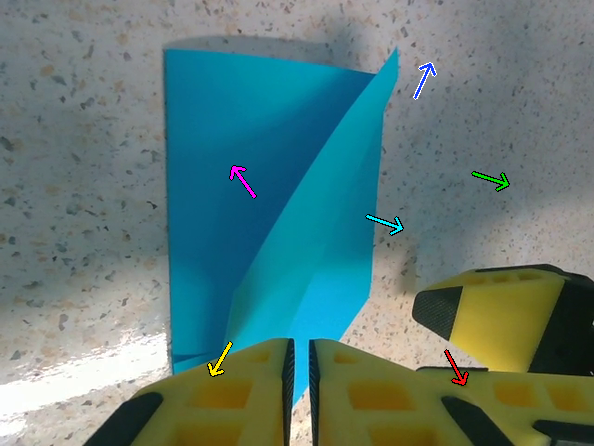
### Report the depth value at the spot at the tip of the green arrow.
227 mm.

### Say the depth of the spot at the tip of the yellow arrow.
69 mm.

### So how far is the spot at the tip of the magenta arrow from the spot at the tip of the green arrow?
185 mm.

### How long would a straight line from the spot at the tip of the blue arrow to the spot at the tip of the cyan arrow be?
79 mm.

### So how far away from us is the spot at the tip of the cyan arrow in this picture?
180 mm.

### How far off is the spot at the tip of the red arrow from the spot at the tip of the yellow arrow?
75 mm.

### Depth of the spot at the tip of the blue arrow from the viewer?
171 mm.

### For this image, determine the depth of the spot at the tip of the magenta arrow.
127 mm.

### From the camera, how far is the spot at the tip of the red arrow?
103 mm.

